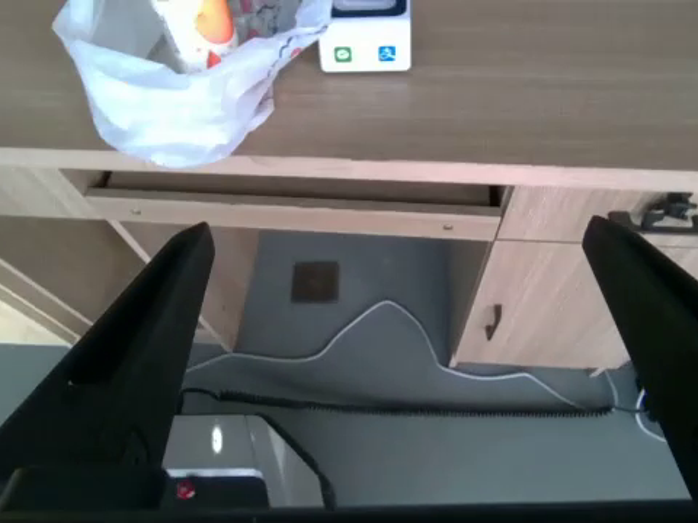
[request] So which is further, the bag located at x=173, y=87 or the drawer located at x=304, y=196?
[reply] the drawer
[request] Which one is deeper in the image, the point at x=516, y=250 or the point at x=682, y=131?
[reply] the point at x=516, y=250
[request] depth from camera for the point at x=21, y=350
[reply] approximately 1135 mm
